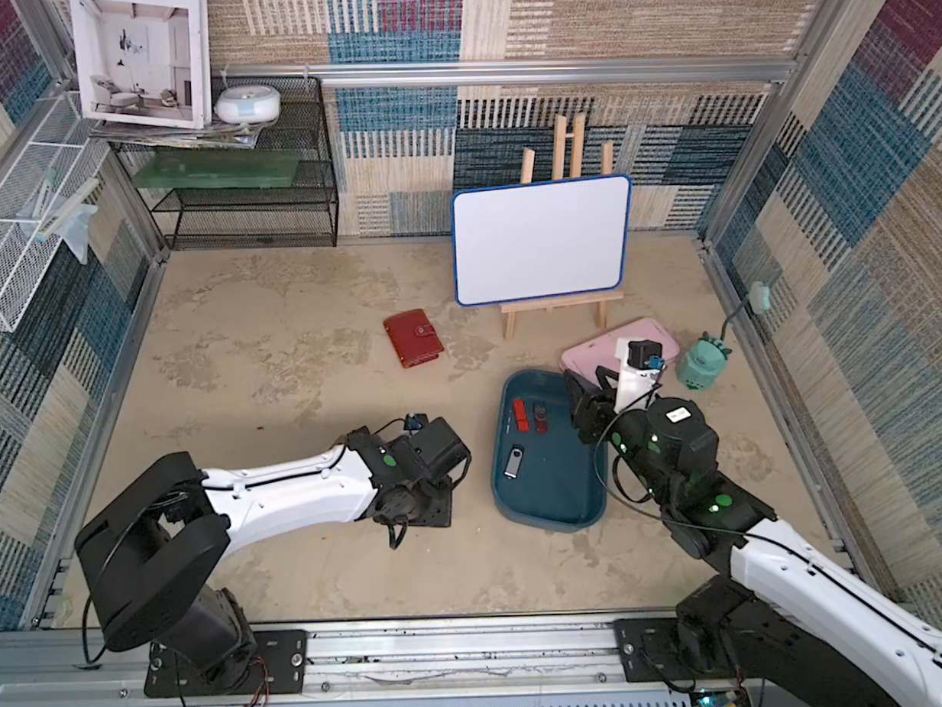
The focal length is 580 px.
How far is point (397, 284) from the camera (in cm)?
115.7
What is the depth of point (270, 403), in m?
0.999
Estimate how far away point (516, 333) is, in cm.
107.8
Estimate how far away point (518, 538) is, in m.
0.849
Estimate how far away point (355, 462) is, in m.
0.594
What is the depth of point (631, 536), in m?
0.853
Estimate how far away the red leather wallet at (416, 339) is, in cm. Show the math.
Opposite edges: (402, 312), (429, 366)
True size ≈ 11.6 cm
Size in pixels = sqrt((429 - 402)^2 + (366 - 312)^2) = 60 px
Distance = focal length * true size / size in pixels = 580 * 11.6 / 60 = 112.1 cm
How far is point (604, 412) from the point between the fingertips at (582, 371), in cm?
10.7
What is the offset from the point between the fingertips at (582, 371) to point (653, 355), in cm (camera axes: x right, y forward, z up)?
4.5, -13.1, 3.6
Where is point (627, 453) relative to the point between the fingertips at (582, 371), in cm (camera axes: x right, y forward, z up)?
1.7, -12.5, -8.1
